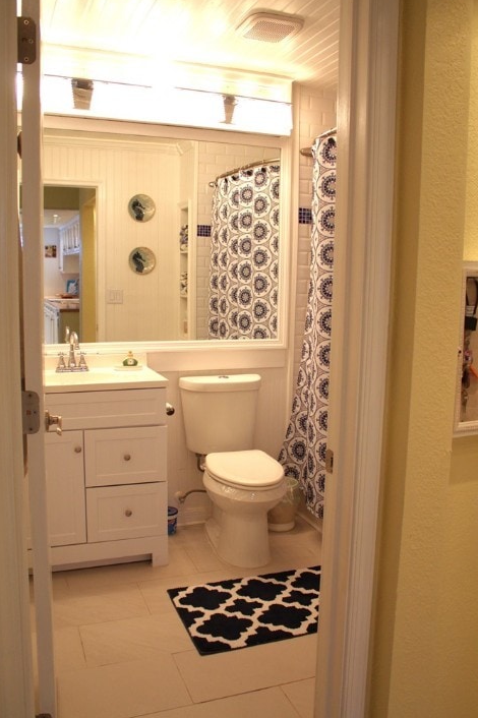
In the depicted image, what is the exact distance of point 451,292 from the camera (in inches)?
57.5

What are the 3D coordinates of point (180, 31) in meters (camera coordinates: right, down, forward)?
(-0.25, -1.38, 2.65)

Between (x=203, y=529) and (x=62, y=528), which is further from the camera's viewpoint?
(x=203, y=529)

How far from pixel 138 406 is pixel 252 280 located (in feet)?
3.55

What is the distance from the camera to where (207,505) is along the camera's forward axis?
343cm

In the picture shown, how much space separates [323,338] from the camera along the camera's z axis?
10.3 feet

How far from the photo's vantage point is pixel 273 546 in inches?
124

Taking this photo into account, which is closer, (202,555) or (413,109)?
(413,109)

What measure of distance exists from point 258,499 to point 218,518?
0.57m

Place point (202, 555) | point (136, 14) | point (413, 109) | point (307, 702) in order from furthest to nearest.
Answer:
point (202, 555) → point (136, 14) → point (307, 702) → point (413, 109)

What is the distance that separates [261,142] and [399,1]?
79.2 inches

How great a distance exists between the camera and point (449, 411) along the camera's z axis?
150 cm

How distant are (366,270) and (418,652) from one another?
955mm

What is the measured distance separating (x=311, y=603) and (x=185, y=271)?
176 cm

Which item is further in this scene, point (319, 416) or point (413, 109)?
point (319, 416)

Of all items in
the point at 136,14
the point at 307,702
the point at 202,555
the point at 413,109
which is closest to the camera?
the point at 413,109

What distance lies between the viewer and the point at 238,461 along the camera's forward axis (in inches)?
118

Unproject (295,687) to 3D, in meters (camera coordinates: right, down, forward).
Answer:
(0.19, 1.09, 2.08)

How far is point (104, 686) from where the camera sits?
2065 millimetres

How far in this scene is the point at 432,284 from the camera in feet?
4.72

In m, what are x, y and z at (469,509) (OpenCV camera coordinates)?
(0.58, 0.38, 1.60)

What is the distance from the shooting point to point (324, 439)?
3128 millimetres

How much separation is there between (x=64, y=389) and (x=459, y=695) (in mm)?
1826
